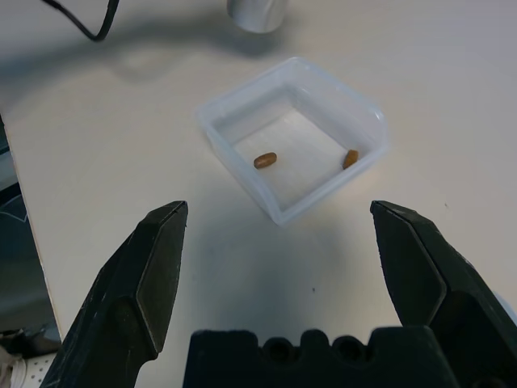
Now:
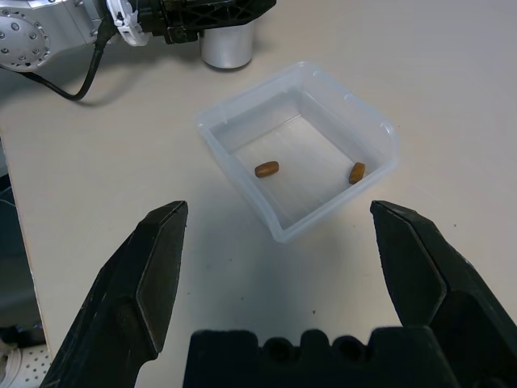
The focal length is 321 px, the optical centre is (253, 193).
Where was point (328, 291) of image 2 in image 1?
[326, 269]
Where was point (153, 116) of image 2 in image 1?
[154, 115]
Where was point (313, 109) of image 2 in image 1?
[306, 102]
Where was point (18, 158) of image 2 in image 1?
[26, 160]
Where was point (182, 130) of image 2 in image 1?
[182, 127]
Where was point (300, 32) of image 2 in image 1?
[292, 31]
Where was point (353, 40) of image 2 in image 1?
[343, 36]
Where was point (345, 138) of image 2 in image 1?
[338, 128]
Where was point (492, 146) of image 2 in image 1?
[478, 130]
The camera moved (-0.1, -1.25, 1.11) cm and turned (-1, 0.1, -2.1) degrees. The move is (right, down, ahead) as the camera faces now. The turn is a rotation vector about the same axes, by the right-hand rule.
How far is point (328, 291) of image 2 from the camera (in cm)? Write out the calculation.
Same point in image 1: (326, 269)
Lens distortion: small
Corrected for the turn = (326, 269) rotated by (1, -0.1, 2.1) degrees = (322, 266)
Shift in y = 266 − 291 = -25 px
Pixels from centre = 266 − 193 = 73 px
Depth = (focal length × move down − pixels from centre × move ahead) / shift = (321 × (-1.25) − 73 × 1.11) / (-25) = (-401.25 − 81.03) / (-25) = -482.28 / (-25) = 19.3 cm
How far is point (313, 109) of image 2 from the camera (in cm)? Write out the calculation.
Same point in image 1: (306, 102)
Lens distortion: small
Corrected for the turn = (306, 102) rotated by (1, -0.1, 2.1) degrees = (309, 98)
Shift in y = 98 − 109 = -11 px
Pixels from centre = 98 − 193 = -95 px
Depth = (focal length × move down − pixels from centre × move ahead) / shift = (321 × (-1.25) − (-95) × 1.11) / (-11) = (-401.25 − (-105.45)) / (-11) = -295.8 / (-11) = 26.9 cm
